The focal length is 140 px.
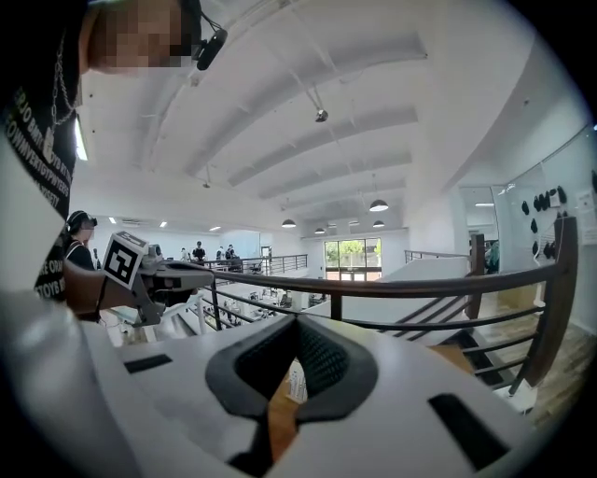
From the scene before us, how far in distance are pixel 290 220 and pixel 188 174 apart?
139.75 inches

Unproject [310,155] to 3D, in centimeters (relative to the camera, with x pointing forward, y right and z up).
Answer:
(340.4, 30.0, 234.3)

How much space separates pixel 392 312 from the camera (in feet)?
5.399

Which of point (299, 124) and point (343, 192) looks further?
point (343, 192)

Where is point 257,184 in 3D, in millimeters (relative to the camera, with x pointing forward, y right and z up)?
(4734, -1470, 2108)

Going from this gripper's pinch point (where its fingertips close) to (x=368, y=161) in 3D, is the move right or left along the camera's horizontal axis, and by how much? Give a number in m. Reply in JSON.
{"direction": "right", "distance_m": 2.068}

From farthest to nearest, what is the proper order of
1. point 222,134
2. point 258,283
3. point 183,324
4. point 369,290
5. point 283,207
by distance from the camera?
point 283,207
point 222,134
point 183,324
point 258,283
point 369,290

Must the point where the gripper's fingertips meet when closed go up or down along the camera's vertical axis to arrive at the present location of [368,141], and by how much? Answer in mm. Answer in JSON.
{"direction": "up", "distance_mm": 2497}

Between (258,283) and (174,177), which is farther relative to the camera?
(174,177)

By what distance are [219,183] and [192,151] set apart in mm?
1871

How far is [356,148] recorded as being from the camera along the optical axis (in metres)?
3.070

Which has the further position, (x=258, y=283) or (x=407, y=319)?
(x=407, y=319)

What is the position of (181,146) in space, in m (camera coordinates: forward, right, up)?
(2.194, -2.584, 2.137)

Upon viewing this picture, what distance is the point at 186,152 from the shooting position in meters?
2.437

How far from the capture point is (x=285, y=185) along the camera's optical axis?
493.9cm

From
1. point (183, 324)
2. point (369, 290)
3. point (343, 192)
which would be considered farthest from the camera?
point (343, 192)

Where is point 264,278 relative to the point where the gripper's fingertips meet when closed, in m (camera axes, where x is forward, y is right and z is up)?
(0.867, -0.239, -0.201)

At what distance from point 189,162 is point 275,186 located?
2.941 metres

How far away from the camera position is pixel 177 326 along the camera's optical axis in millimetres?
1711

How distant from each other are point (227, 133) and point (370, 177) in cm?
436.7

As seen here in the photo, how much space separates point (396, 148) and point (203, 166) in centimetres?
500.7

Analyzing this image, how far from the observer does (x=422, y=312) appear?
1.437m

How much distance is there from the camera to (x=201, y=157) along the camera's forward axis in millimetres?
2771

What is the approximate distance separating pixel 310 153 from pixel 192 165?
124.58 inches

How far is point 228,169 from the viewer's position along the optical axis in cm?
368.3

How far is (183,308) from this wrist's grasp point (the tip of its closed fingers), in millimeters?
1487

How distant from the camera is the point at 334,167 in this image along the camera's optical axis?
3974 millimetres
